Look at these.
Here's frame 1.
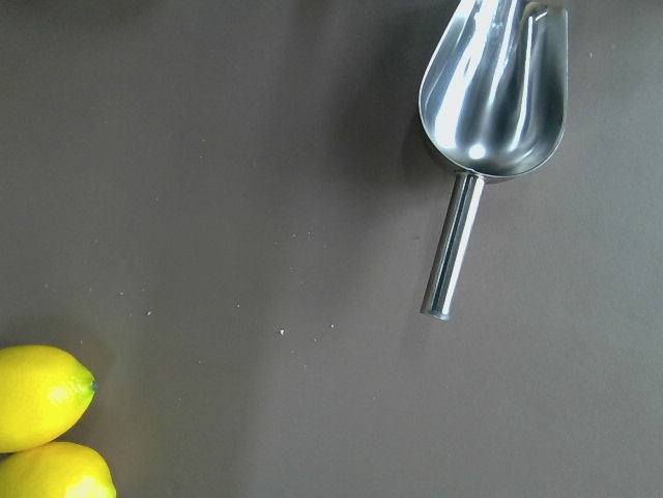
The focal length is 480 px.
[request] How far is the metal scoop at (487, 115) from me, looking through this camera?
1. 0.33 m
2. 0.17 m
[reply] 1
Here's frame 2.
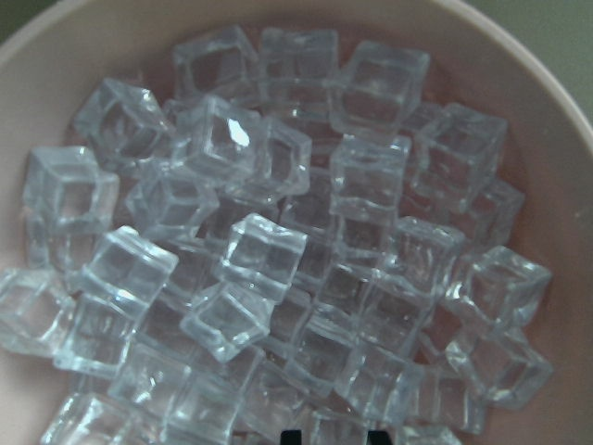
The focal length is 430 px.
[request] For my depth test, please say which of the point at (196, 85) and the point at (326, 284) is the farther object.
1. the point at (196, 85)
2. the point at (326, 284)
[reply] 2
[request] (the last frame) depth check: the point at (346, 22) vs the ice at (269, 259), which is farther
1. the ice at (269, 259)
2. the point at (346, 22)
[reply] 1
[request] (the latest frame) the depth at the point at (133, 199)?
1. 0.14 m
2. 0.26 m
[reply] 1
